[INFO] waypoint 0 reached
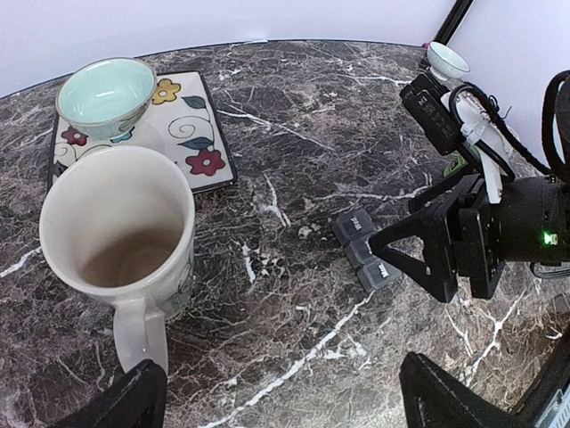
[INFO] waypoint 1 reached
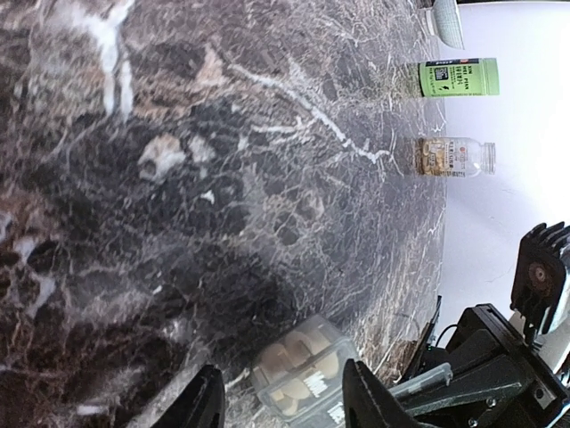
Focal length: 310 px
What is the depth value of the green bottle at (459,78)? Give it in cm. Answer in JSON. {"answer_cm": 30.9}
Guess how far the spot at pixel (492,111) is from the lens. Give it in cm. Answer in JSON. {"answer_cm": 52.8}
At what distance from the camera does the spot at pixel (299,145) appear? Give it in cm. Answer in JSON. {"answer_cm": 14.2}
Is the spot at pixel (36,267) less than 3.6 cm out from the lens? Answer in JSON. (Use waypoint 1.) {"answer": false}
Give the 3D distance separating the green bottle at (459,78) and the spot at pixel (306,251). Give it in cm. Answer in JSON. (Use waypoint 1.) {"answer_cm": 32.4}
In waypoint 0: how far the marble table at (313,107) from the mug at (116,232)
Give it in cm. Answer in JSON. {"answer_cm": 32.7}
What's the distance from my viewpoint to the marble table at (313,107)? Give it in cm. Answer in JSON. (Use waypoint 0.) {"answer_cm": 43.1}
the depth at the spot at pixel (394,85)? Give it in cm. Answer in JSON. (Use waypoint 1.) {"answer_cm": 25.4}
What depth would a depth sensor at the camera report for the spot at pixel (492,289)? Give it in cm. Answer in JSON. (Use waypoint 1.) {"answer_cm": 58.2}
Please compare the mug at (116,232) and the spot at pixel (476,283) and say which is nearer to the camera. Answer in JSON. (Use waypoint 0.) {"answer": "spot at pixel (476,283)"}
